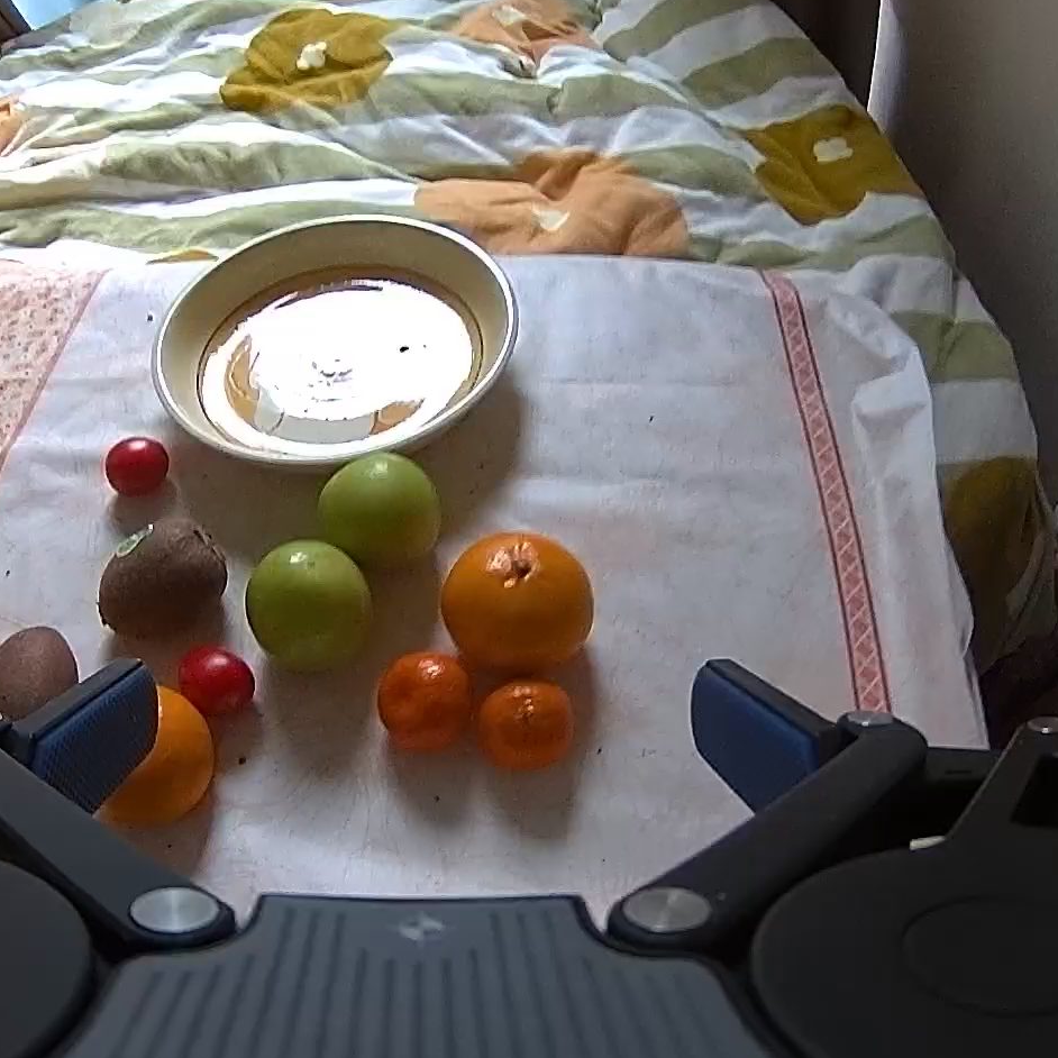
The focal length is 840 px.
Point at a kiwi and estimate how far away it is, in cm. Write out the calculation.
Pixel: (165, 572)
Opposite edges: (124, 540), (191, 621)
Size in the image = sqrt((191 - 124)^2 + (621 - 540)^2) = 105 px
Real size: about 4.7 cm
Depth = focal length * real size / size in the image = 840 * 4.7 / 105 = 37.6 cm
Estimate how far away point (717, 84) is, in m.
1.017
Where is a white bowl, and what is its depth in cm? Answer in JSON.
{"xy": [377, 283], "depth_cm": 51.0}
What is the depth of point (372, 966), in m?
0.052
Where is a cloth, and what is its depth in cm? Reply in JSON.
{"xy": [720, 435], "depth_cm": 42.3}
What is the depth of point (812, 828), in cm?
6.7
